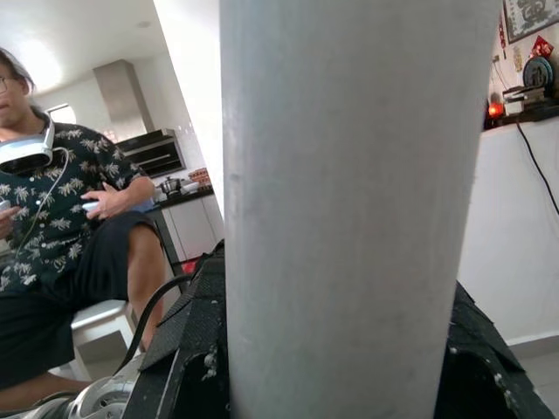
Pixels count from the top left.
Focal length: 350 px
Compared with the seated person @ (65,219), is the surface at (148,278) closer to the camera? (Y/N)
Y.
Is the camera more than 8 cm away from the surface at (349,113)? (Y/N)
N.
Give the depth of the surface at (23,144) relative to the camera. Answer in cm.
115.6 cm.
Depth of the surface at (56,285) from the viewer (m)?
1.108 m.
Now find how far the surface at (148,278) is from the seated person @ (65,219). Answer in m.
0.406 m.
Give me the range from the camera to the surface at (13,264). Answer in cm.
112.3 cm.
